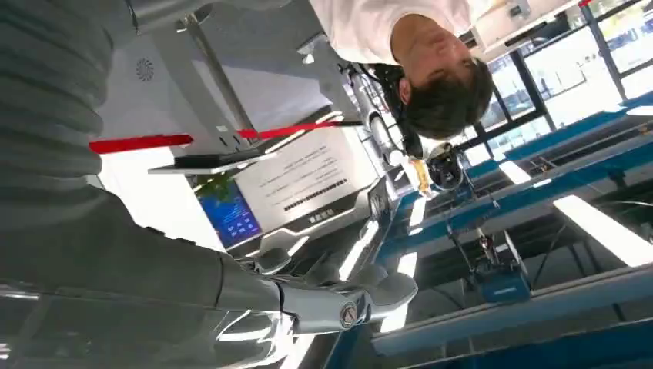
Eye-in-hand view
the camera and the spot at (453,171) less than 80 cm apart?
No
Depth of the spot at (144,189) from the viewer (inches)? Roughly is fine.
About 133 in
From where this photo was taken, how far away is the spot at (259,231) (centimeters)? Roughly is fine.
About 812 cm
